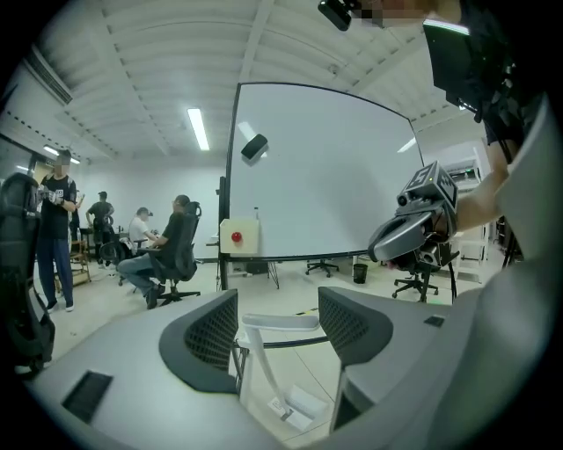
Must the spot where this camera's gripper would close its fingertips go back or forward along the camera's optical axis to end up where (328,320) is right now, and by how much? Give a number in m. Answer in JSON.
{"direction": "back", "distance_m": 0.035}

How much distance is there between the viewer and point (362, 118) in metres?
0.55

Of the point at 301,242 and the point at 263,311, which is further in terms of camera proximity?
the point at 263,311

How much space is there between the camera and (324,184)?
20.46 inches

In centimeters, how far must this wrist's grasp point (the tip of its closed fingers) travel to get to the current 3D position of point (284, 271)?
262.7

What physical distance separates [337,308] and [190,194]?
3.56 m

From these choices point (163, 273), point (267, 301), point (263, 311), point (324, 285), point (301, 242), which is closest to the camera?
point (301, 242)

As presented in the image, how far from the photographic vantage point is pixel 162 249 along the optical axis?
41.17 inches

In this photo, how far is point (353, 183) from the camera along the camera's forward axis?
1.739ft

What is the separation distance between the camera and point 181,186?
2.77 meters

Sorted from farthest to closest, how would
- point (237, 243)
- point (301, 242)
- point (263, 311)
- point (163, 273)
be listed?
point (263, 311) > point (163, 273) > point (301, 242) > point (237, 243)

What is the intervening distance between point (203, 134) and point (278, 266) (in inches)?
117.15

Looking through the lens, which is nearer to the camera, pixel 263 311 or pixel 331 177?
pixel 331 177

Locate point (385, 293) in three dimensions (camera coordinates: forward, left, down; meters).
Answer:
(1.338, -1.443, 0.983)

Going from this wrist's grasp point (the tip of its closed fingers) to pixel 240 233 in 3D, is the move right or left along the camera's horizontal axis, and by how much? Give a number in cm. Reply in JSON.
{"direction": "left", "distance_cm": 11.6}

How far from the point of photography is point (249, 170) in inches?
19.70

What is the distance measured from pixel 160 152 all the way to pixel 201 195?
5.588 feet

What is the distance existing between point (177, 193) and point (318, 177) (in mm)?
3426

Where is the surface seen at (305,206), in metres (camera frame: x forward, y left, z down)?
(0.511, -0.112, -0.055)

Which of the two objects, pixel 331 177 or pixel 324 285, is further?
pixel 324 285

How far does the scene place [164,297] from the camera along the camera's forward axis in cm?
111.8

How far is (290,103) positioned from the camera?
525mm

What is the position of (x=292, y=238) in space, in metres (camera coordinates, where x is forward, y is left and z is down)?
(0.503, -0.059, 0.071)

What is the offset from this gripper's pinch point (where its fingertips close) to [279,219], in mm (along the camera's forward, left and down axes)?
(392, -1, -57)

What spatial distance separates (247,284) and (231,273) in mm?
480

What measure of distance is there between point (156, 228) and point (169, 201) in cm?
72.0

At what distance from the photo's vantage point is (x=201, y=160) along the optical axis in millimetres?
2933
